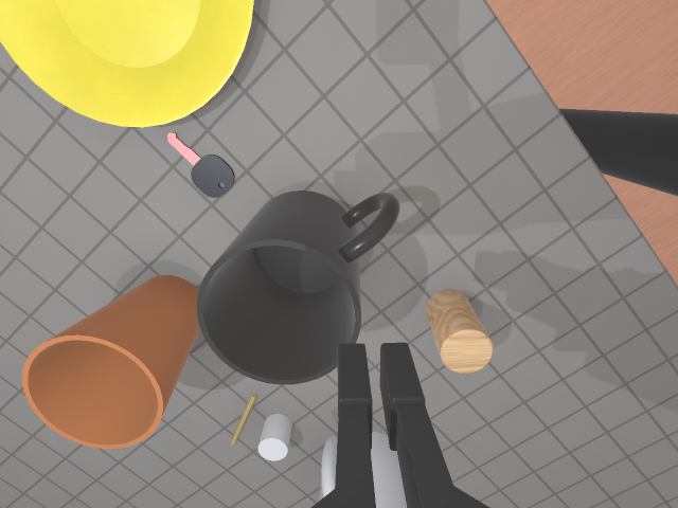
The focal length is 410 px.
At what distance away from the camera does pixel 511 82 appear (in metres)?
0.252

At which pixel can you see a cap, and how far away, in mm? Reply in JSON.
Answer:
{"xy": [275, 437], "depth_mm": 328}

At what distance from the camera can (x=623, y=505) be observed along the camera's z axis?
0.378 meters

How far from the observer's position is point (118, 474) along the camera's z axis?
1.267 feet

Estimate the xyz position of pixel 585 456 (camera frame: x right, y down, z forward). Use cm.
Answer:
(21.8, 17.9, 35.8)

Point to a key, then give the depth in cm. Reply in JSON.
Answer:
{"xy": [206, 169], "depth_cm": 27.6}

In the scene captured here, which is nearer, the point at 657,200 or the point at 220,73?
the point at 220,73

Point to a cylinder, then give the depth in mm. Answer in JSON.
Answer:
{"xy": [458, 332], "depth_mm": 251}

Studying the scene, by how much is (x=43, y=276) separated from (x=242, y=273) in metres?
0.171

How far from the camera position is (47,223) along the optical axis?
11.70 inches

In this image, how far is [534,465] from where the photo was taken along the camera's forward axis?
14.32 inches

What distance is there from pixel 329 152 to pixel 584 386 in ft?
0.914

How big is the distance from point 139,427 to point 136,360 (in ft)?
0.186

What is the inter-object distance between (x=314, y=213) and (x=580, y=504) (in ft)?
1.250

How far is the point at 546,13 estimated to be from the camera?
2.836ft

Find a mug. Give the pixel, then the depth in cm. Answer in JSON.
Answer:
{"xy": [291, 290], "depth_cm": 30.5}

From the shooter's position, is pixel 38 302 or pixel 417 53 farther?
pixel 38 302

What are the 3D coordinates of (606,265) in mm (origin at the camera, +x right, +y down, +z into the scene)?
(194, 8, 293)

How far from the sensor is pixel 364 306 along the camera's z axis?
12.30 inches

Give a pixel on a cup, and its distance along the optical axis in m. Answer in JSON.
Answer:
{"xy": [104, 378], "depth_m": 0.269}

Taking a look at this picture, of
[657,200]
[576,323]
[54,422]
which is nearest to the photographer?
[54,422]

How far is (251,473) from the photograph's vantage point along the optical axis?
14.95 inches
